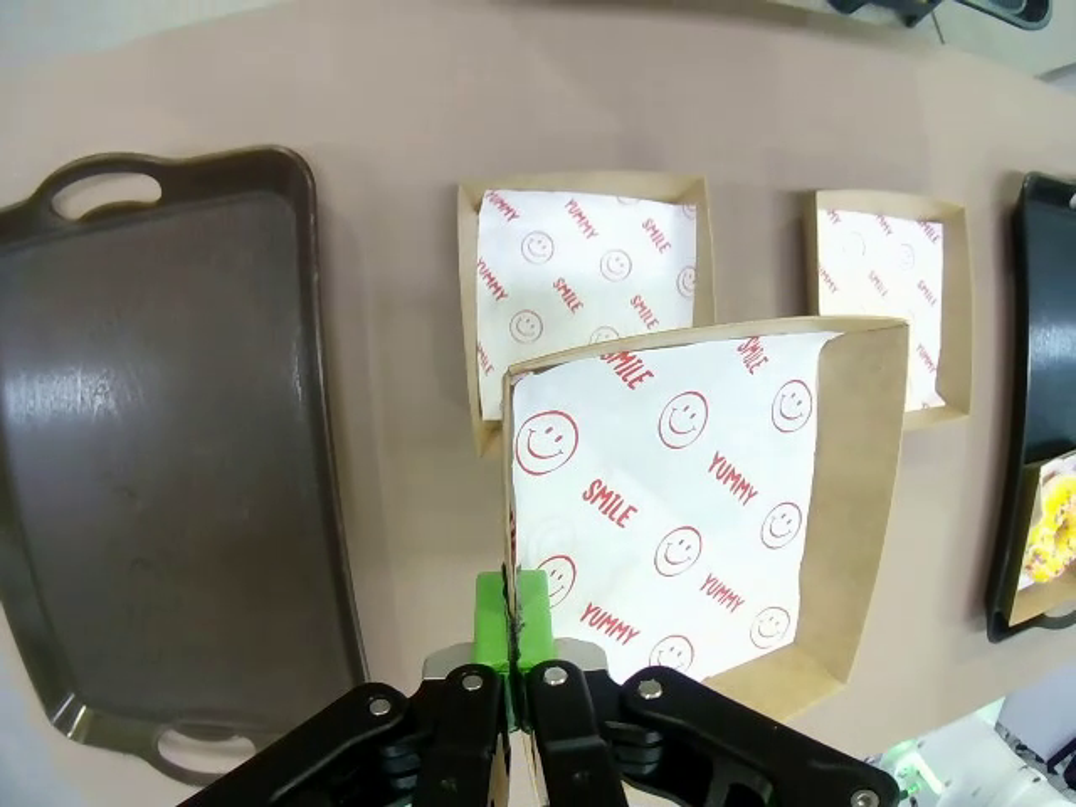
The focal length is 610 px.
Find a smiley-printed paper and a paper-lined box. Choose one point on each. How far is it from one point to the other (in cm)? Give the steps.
Smiley-printed paper: pixel (577, 269), depth ≈ 32.8 cm
Paper-lined box: pixel (886, 253), depth ≈ 34.4 cm
Difference across the image ≈ 21.1 cm
Depth difference = 34.4 - 32.8 = 1.6 cm
Total distance = sqrt(difference across the image^2 + depth difference^2) = sqrt(21.1^2 + 1.6^2) = 21.2 cm
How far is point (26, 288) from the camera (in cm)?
29.2
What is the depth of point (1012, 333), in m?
0.368
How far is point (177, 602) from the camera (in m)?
0.336
